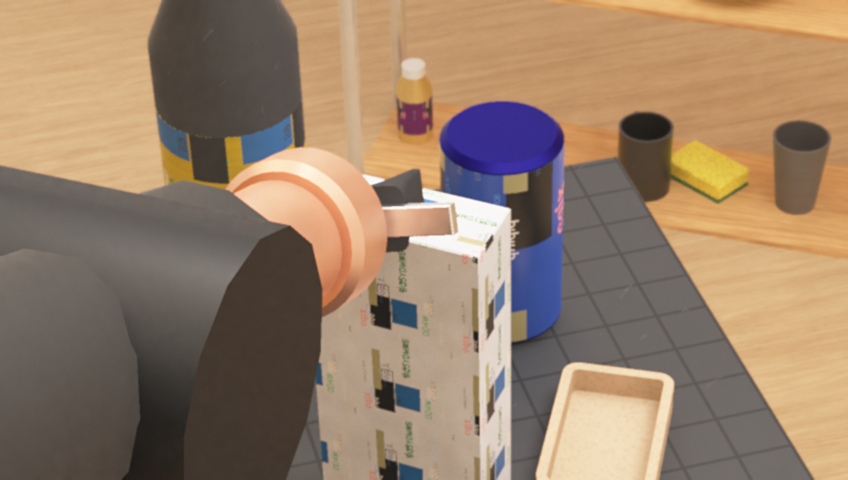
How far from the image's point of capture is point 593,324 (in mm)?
1136

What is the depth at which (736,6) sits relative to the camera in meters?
2.337

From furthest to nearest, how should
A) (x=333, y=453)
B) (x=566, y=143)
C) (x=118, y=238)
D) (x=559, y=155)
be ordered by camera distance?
(x=566, y=143)
(x=559, y=155)
(x=333, y=453)
(x=118, y=238)

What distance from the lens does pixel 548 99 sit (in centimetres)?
274.7

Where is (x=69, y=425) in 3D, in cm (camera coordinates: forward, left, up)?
(55.2, 9.6, -5.0)

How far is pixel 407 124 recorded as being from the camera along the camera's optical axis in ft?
8.659

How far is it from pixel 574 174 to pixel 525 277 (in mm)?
172

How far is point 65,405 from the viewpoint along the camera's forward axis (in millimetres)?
551

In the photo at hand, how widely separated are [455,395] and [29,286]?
0.380m

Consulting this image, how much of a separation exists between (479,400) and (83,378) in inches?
15.12

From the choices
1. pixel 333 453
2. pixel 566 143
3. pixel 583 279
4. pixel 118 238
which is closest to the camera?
pixel 118 238

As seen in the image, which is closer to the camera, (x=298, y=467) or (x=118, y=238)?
(x=118, y=238)

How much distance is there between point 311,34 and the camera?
289.4cm

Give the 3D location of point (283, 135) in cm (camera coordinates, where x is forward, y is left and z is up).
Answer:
(104.1, 7.2, 5.3)

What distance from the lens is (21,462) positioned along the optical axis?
1.727 ft

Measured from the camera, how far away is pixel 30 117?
9.002ft

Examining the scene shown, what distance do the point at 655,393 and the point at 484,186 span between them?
5.63 inches

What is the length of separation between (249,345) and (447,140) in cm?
45.8

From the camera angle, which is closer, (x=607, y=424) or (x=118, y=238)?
(x=118, y=238)

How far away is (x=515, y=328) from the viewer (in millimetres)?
1113

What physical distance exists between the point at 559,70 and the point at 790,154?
17.76 inches

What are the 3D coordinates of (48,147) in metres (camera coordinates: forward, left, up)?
(2.686, 0.494, 0.122)

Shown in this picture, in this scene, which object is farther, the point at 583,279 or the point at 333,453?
the point at 583,279
